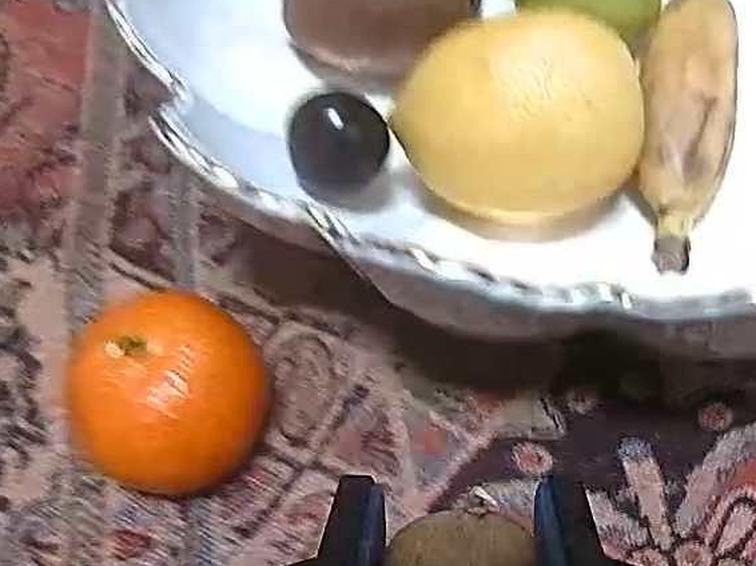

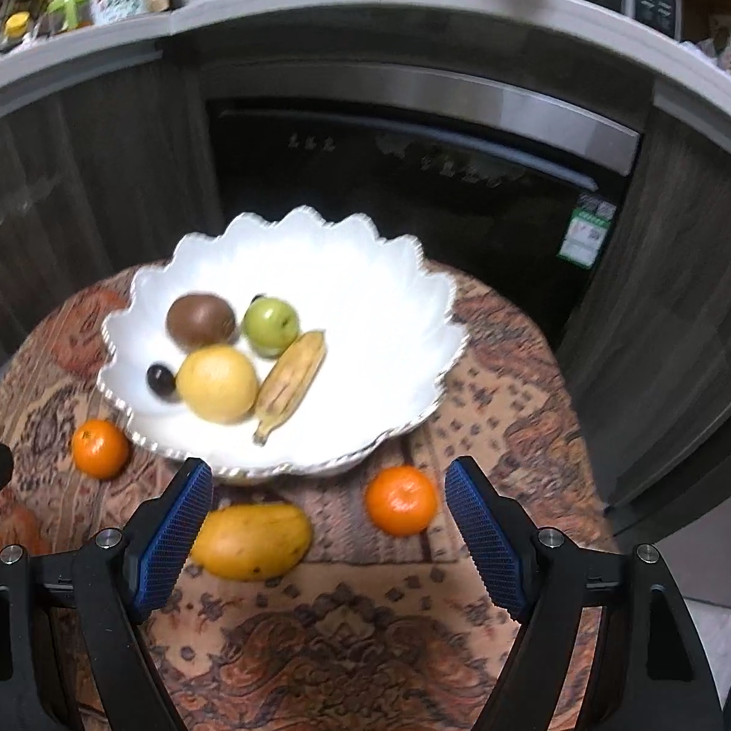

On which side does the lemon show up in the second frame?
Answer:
left
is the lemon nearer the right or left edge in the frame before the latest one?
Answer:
right
